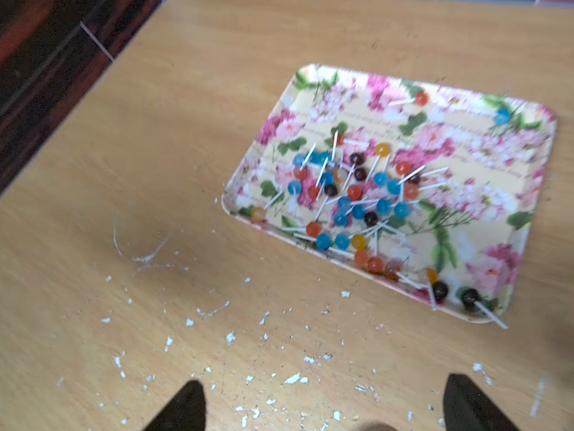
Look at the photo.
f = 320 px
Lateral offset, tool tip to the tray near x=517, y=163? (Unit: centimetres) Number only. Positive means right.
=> 18.4
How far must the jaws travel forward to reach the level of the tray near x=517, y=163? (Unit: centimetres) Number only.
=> 23.2
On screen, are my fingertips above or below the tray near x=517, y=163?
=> below
